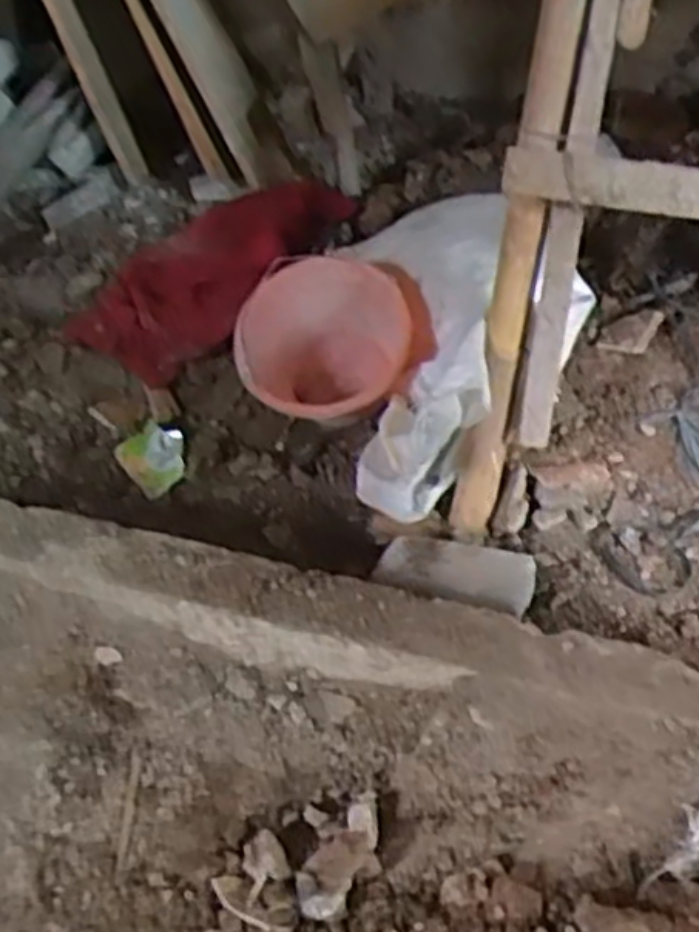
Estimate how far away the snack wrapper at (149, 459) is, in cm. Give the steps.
Opposite edges: (129, 478), (183, 435)
True size ≈ 10.3 cm
Apparent size = √((183 − 129)² + (478 − 435)²) = 69 px
Focal length ≈ 960 px
Distance from the camera = focal length × true size ÷ apparent size = 960 × 10.3 ÷ 69 = 143.3 cm
